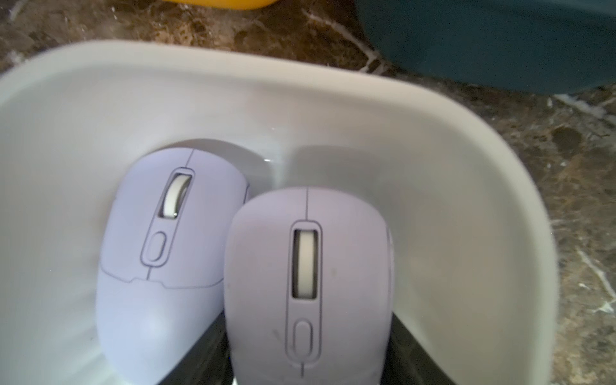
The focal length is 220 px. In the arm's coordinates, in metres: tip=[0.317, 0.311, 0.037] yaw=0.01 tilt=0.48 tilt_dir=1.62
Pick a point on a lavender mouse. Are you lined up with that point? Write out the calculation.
Lavender mouse: at (306, 282)
Where the gripper would land: (307, 314)
Offset right in the picture ≈ 0.000 m
Offset up in the picture ≈ 0.025 m
Picture right, in the arm's axes = (cos(yaw), sin(yaw)) = (cos(0.01), sin(0.01)) = (1.000, 0.010)
Picture up, in the arm's axes = (-sin(yaw), cos(yaw)) = (-0.010, 1.000)
Move = offset right × picture right + offset up × picture up = 0.000 × (1.000, 0.010) + 0.025 × (-0.010, 1.000) = (0.000, 0.025) m
New position = tip + move = (0.317, 0.311) + (0.000, 0.025) = (0.317, 0.336) m
Length of the move = √(0.000² + 0.025²) = 0.025 m
Lined up (within 0.02 m)? 0.025 ≥ 0.02, so no
